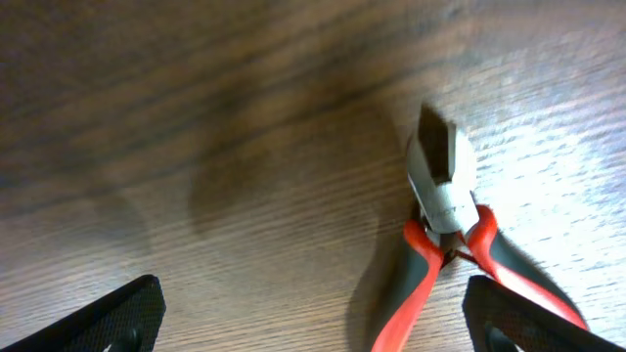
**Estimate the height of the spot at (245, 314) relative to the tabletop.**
0.0 centimetres

